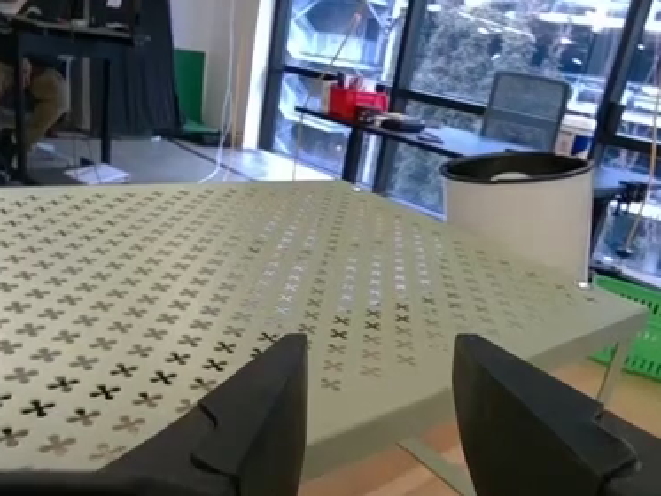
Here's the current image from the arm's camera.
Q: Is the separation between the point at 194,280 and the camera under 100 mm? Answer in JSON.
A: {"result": false}
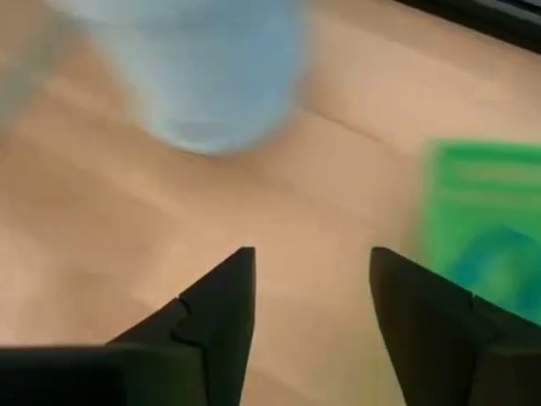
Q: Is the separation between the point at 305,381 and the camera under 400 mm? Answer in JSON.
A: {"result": true}
